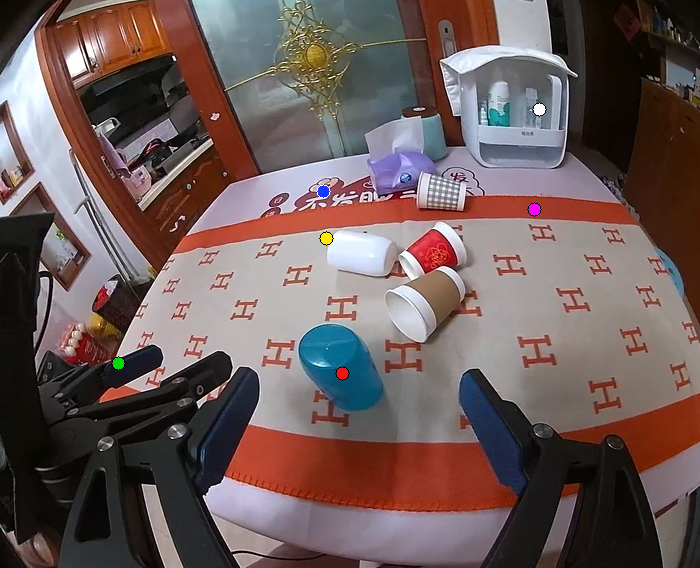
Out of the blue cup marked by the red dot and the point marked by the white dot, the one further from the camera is the point marked by the white dot.
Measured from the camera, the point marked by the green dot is 15.1 cm away.
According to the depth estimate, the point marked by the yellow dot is 55.1 cm from the camera.
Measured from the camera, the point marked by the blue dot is 69.3 cm away.
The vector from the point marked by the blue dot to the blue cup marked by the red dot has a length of 54.7 cm.
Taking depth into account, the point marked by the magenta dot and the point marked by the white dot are 28.3 cm apart.
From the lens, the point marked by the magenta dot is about 47.6 cm away.
